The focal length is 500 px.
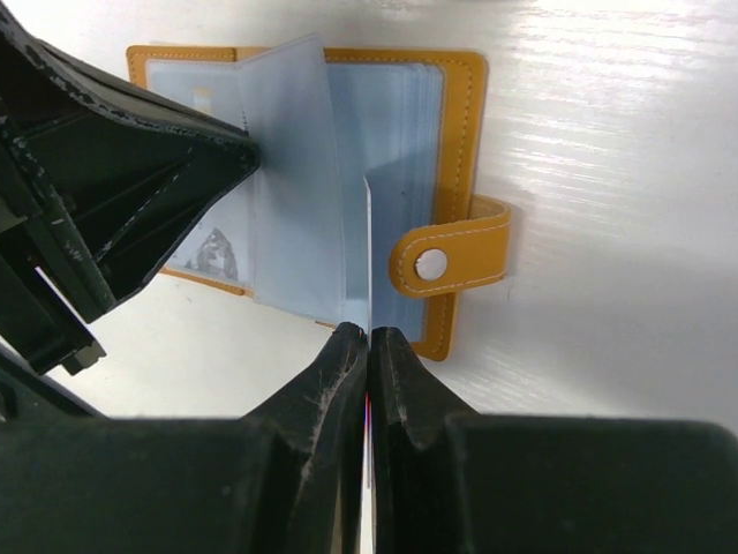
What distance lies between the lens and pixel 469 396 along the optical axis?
185 mm

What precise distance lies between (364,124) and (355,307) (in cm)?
6.7

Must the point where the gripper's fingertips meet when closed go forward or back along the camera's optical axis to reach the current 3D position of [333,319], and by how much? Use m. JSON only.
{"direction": "forward", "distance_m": 0.051}

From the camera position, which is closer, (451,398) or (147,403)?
(451,398)

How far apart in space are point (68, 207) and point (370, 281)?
0.098m

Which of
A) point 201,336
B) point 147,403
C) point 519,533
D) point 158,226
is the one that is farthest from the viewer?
point 147,403

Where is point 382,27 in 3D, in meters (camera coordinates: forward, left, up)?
(0.160, -0.004, 0.081)

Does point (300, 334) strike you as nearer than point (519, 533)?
No

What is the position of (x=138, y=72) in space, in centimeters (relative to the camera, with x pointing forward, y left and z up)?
(22.2, 10.3, 9.2)

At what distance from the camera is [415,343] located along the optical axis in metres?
0.186

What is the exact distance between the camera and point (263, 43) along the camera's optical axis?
0.610ft

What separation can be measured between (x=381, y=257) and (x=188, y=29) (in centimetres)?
12.5

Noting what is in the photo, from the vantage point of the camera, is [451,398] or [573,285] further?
[573,285]

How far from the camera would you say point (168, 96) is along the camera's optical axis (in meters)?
0.212

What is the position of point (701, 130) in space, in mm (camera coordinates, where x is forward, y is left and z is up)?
(124, -85, 37)

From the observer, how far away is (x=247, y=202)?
204 mm

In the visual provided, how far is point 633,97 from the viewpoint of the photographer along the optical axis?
0.130m

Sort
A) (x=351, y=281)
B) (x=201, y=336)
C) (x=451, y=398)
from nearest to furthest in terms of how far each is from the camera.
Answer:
(x=451, y=398), (x=351, y=281), (x=201, y=336)

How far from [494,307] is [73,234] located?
0.412 feet

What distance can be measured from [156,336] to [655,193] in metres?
0.253

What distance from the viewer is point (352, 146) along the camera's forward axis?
17.3cm

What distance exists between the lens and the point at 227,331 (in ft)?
0.810

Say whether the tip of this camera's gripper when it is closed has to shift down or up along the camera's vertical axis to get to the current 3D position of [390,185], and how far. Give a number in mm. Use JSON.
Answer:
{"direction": "up", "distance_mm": 49}

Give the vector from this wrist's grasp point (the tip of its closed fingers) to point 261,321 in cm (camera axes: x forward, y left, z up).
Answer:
(8.2, 5.0, -0.3)

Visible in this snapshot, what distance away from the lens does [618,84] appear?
13.1 centimetres

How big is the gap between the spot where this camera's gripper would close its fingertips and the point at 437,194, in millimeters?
52

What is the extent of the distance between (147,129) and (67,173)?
24mm
